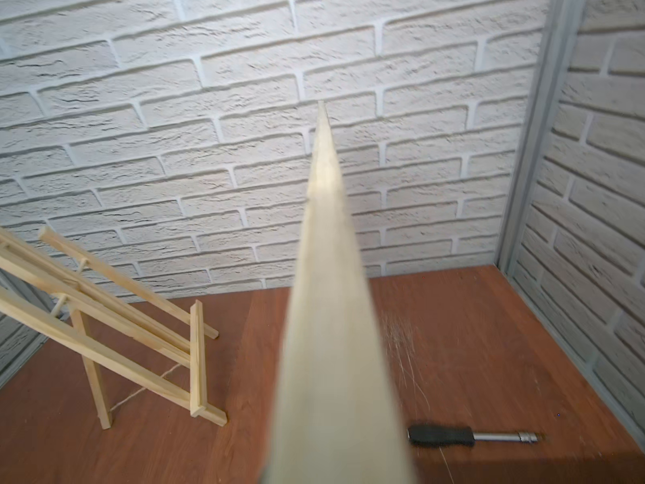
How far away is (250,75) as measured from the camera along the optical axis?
0.455 metres

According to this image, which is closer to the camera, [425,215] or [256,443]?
[256,443]

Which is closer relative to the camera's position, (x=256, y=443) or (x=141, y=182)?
(x=256, y=443)

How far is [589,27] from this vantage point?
381 millimetres

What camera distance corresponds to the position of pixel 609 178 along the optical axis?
385 mm

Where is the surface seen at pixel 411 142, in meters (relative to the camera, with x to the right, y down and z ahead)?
(0.170, -0.179, 0.518)

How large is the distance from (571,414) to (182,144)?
29.76 inches

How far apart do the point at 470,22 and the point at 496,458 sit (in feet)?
1.967

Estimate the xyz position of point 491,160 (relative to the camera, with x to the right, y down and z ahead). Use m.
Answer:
(0.336, -0.151, 0.539)

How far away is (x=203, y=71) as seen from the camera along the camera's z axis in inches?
17.73

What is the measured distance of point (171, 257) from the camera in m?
0.631

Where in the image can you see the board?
(324, 336)

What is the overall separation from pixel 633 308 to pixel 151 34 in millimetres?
795

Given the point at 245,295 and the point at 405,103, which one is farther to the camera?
the point at 245,295

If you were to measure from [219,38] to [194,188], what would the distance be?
0.257m

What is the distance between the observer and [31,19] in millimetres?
405

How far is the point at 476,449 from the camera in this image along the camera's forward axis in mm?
380

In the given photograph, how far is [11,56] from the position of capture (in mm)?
427
